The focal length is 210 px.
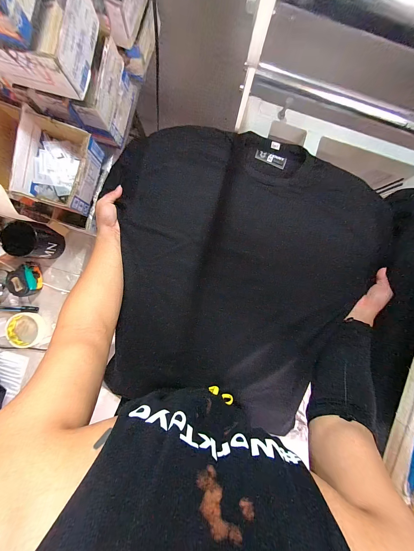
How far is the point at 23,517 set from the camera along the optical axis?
141 mm

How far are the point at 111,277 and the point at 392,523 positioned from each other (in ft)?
1.584

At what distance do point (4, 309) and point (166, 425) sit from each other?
625 mm

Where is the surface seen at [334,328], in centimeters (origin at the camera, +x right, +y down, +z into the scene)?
(27.6, 11.5, 45.5)

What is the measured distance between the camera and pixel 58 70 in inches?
13.35

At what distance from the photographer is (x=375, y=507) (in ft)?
0.694

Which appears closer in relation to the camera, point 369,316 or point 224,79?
point 369,316

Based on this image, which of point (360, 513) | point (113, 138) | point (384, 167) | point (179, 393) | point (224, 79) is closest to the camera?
point (360, 513)

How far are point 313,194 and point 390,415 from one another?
18.71 inches

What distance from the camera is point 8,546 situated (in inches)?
5.16

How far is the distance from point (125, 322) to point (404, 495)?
58.3 cm

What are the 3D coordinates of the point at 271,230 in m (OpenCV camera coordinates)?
(0.147, -0.104, 0.478)

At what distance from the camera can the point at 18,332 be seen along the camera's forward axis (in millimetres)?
582

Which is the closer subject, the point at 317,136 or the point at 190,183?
the point at 190,183

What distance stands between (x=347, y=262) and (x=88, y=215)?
23.94 inches

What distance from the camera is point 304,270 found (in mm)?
487

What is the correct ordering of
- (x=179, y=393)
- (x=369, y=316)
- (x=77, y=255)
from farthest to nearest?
(x=77, y=255), (x=369, y=316), (x=179, y=393)

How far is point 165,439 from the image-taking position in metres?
0.221

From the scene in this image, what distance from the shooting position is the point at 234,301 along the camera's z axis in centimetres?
48.6

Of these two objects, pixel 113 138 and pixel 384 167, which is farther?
pixel 384 167

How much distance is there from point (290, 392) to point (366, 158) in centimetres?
102.7

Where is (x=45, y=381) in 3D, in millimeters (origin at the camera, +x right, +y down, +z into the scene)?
(-189, 123, 245)

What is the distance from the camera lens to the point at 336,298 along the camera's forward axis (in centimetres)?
46.5
